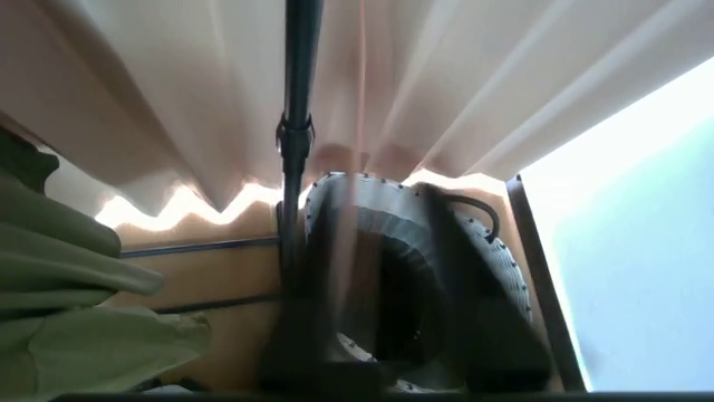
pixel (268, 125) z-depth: 75.3 cm
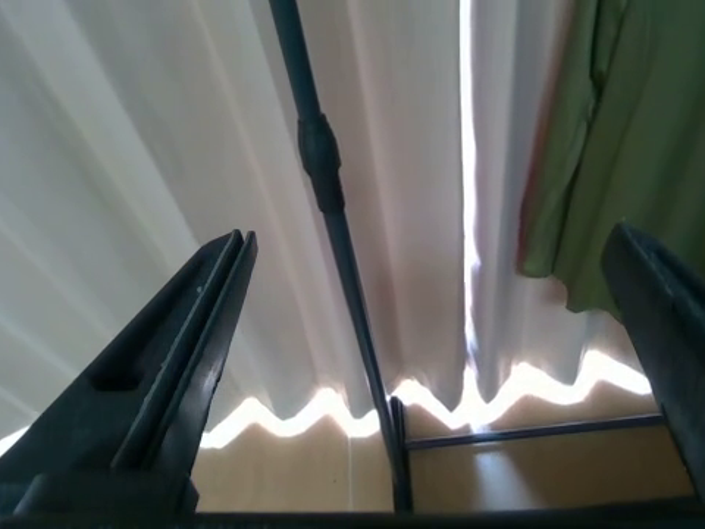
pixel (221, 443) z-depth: 119.0 cm
